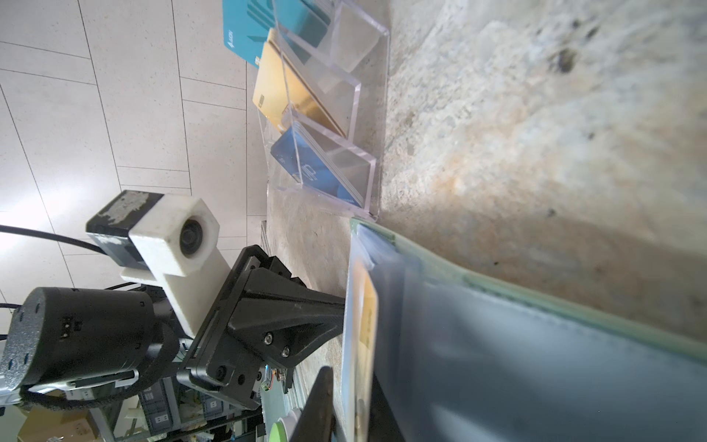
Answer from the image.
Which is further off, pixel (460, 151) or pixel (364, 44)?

pixel (364, 44)

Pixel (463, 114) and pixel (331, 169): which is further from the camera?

pixel (331, 169)

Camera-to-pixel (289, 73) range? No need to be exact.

~12 centimeters

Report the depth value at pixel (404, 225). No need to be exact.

~12 centimeters

